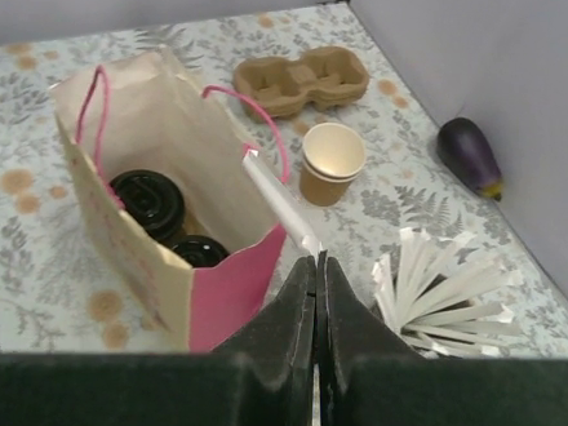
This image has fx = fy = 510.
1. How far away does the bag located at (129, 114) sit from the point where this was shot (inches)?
Approximately 20.5 in.
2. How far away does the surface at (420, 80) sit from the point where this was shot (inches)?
Approximately 35.7 in.
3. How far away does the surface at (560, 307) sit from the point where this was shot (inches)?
Approximately 28.3 in.
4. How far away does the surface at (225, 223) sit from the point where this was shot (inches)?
Approximately 23.0 in.
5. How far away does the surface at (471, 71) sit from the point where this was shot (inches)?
Approximately 31.2 in.
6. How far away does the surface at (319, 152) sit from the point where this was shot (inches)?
Approximately 26.2 in.
